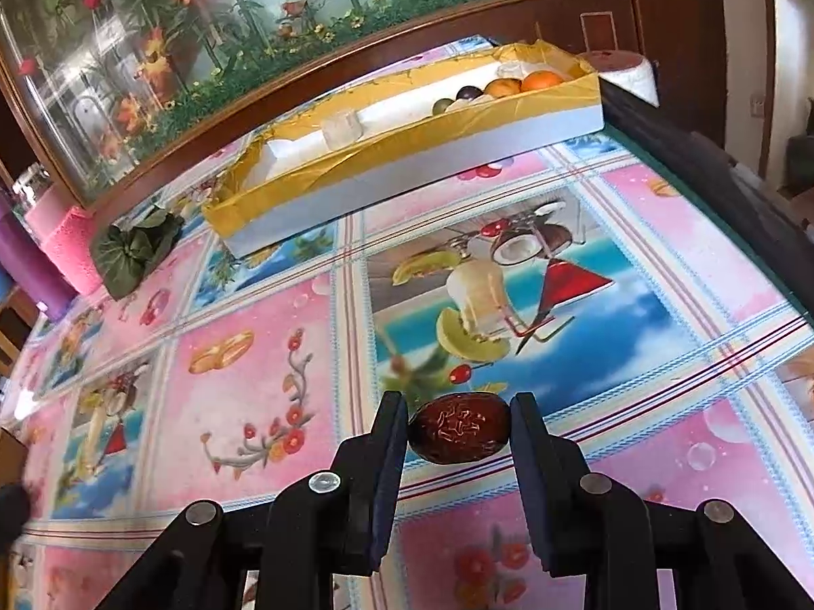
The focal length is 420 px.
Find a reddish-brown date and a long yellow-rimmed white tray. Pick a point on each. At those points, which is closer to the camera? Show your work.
Reddish-brown date: at (459, 429), depth: about 11.5 cm
Long yellow-rimmed white tray: at (393, 153), depth: about 25.0 cm
Compare the depths: 11.5 < 25.0
Closer: reddish-brown date
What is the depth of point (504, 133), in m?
0.26
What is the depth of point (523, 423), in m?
0.11
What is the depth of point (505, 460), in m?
0.14
